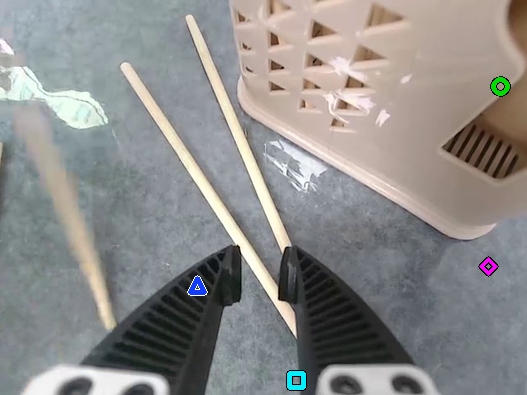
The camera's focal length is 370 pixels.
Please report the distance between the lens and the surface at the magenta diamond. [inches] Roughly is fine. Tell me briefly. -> 7 inches from the camera.
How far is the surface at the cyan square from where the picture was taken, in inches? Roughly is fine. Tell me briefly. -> 6 inches, roughly.
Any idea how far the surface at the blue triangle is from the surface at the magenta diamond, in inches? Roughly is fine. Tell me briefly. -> Roughly 5 inches.
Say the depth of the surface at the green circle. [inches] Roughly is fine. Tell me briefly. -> Approximately 3 inches.
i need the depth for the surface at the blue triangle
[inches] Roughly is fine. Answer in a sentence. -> The surface at the blue triangle sits about 4 inches away.
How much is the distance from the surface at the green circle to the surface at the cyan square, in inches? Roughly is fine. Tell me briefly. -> Best guess: 5 inches.
